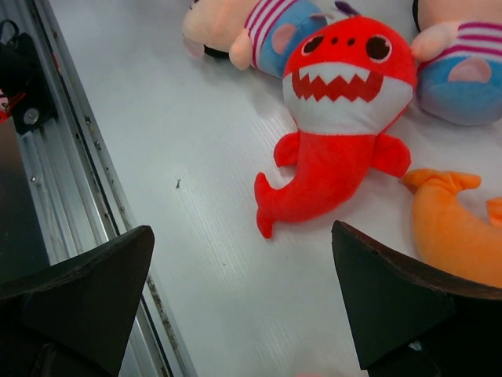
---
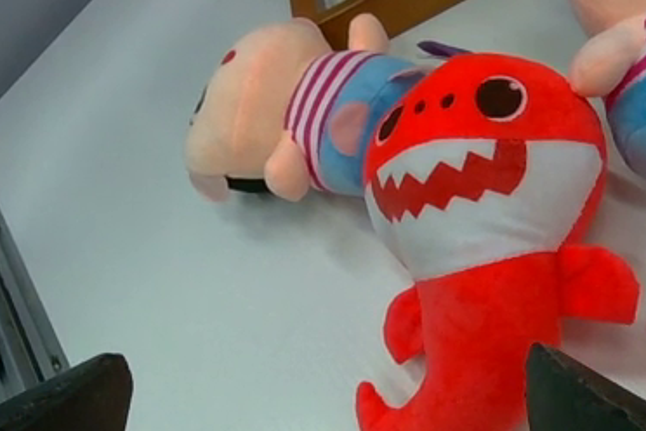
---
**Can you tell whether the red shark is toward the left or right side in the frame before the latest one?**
right

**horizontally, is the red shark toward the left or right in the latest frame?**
right

